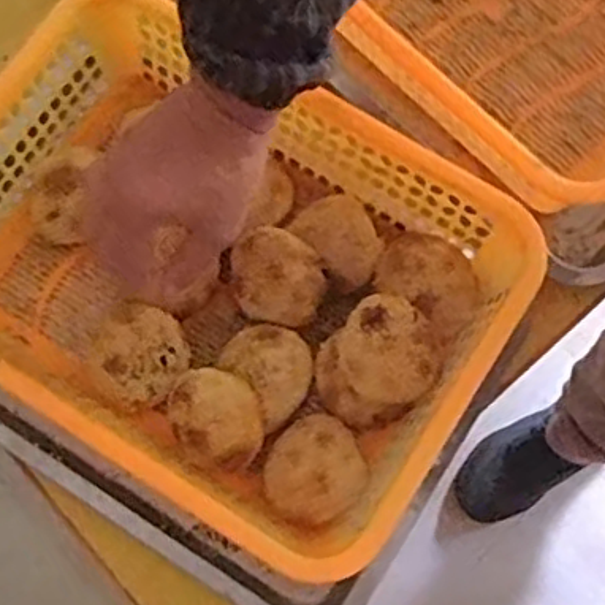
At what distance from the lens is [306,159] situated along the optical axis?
627 mm

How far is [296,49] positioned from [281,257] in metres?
0.165

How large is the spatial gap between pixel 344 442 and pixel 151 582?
0.155 metres

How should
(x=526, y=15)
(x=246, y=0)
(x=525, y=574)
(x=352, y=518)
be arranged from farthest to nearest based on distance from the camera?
1. (x=525, y=574)
2. (x=526, y=15)
3. (x=352, y=518)
4. (x=246, y=0)

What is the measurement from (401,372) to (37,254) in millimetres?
277

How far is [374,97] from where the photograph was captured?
0.689 m

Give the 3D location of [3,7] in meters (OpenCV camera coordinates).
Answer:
(-0.231, -0.228, 0.699)

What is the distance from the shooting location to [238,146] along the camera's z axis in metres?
0.498

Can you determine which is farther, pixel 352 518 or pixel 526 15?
pixel 526 15

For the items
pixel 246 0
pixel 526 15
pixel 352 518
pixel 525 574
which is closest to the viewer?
pixel 246 0

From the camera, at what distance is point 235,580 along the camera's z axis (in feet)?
1.837

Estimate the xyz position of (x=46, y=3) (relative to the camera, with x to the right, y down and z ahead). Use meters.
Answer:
(-0.198, -0.231, 0.700)

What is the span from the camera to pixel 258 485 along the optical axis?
0.575 meters

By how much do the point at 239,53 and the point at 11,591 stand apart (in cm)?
104.4

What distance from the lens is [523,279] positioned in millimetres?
544

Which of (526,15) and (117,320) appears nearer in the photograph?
(117,320)

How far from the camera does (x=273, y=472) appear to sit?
0.553 m

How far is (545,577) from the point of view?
4.053 ft

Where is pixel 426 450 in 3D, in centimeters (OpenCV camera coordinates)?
(7.1, 8.5, 50.9)

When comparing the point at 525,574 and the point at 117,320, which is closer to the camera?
the point at 117,320

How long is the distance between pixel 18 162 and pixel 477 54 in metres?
0.348

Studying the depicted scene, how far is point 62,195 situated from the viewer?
603 millimetres

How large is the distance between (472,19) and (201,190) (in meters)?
0.316
